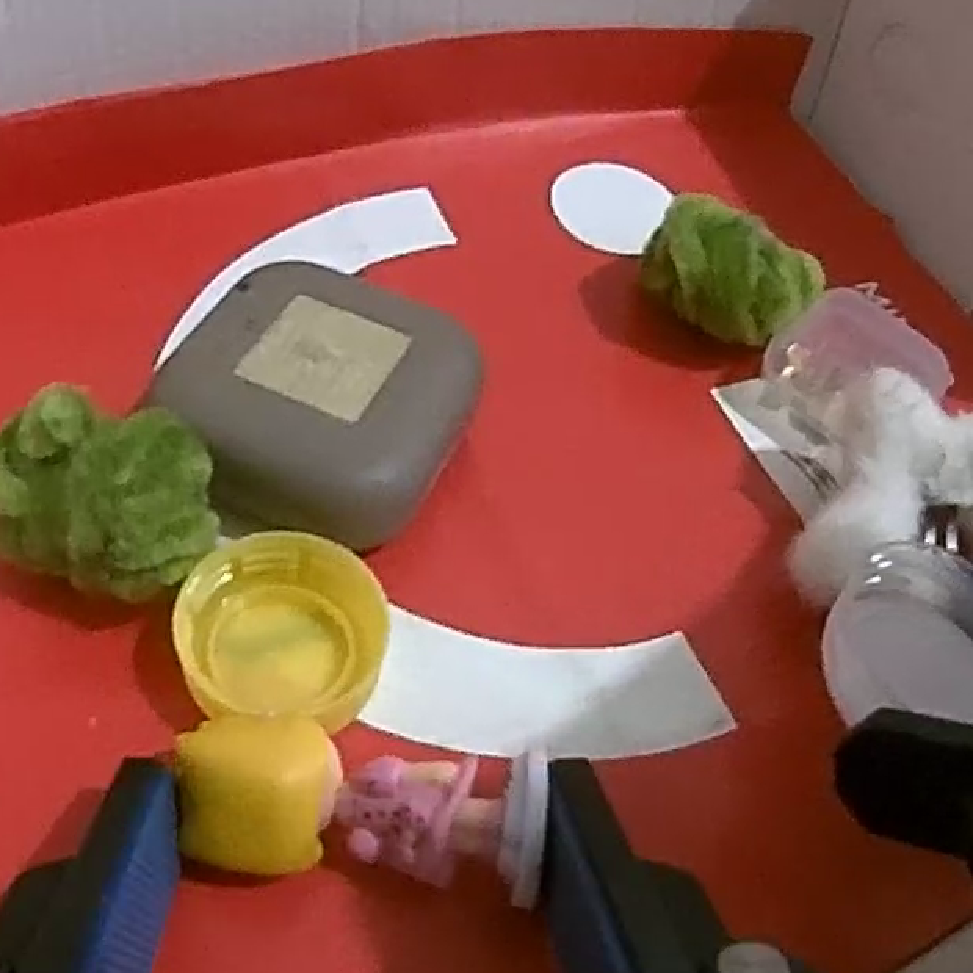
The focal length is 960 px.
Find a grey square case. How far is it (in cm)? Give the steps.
Position in the image: (323, 394)
Edge pixels: (174, 350), (447, 459)
Span in the image = √((447 − 174)² + (459 − 350)²) = 294 px
Physical span ≈ 4.8 cm
Distance = focal length × physical span / span in the image = 960 × 4.8 / 294 = 15.7 cm
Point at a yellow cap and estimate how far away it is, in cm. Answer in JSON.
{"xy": [284, 632], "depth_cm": 13.6}
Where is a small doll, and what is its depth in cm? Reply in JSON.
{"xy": [251, 801], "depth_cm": 11.1}
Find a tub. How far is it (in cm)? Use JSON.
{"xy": [933, 661], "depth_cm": 12.6}
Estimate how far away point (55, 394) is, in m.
0.13
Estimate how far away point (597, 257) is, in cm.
20.1
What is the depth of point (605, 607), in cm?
15.1
